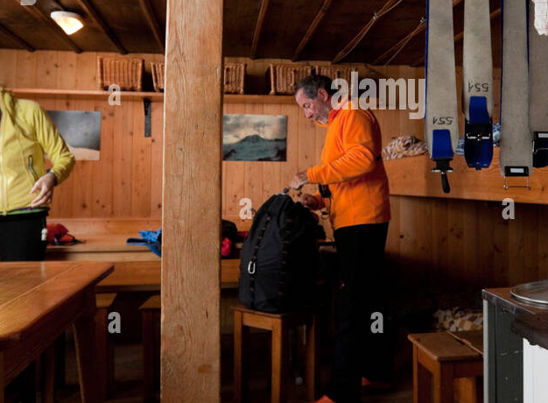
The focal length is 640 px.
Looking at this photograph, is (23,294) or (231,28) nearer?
(23,294)

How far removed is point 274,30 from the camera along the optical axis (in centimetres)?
573

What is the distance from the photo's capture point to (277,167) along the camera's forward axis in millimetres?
7028

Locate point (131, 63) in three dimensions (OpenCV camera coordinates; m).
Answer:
(-1.39, -1.38, 6.57)

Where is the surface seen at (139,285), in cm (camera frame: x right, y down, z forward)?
(-78, 49, 408)

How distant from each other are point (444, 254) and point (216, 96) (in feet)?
15.4

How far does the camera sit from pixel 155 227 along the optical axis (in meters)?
6.30

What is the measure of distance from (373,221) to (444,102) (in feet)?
3.80

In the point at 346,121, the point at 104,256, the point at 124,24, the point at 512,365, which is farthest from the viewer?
the point at 124,24

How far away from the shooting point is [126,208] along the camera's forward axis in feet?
22.9

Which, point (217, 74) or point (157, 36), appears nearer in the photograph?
point (217, 74)

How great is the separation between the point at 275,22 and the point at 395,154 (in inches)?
60.6

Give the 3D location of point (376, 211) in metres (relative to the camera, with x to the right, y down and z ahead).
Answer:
(0.56, 0.05, 3.48)

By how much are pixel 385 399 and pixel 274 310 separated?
2.91 ft

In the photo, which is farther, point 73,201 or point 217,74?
point 73,201

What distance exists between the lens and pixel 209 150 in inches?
95.3

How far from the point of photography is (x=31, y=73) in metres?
6.81

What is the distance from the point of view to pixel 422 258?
21.7 feet

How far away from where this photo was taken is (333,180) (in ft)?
11.1

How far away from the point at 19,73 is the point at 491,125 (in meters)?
5.62

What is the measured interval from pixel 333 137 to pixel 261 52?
11.2ft

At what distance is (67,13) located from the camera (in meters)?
5.16

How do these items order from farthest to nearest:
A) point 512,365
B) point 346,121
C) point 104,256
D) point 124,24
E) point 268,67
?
point 268,67
point 124,24
point 104,256
point 346,121
point 512,365
